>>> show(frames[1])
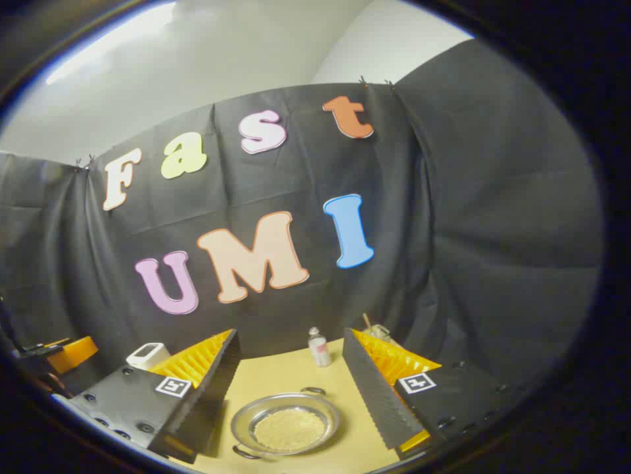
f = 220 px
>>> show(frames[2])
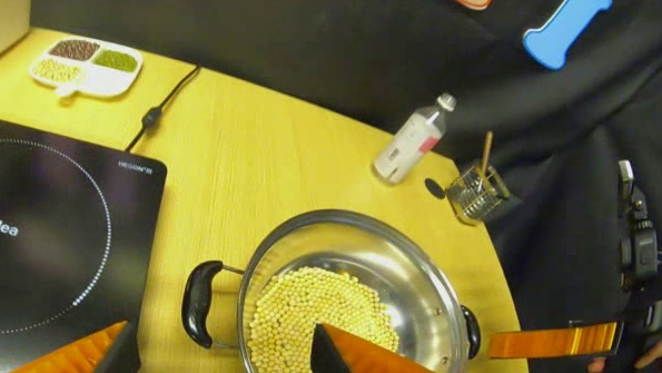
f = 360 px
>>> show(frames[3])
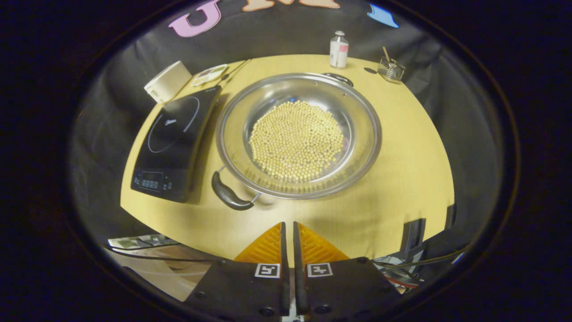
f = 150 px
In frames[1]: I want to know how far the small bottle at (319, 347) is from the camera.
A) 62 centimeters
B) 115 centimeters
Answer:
A) 62 centimeters
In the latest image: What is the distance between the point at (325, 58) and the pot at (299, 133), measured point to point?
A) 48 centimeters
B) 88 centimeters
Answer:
A) 48 centimeters
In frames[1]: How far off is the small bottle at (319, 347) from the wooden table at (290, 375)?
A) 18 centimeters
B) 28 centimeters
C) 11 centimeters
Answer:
A) 18 centimeters
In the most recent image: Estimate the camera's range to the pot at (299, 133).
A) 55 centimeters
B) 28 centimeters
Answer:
B) 28 centimeters
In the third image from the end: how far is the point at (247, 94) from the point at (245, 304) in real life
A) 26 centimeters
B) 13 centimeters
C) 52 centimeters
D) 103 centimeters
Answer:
D) 103 centimeters
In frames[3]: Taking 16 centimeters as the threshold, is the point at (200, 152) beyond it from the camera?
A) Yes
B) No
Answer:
A) Yes
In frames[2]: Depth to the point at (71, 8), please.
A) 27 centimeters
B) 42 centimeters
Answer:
B) 42 centimeters
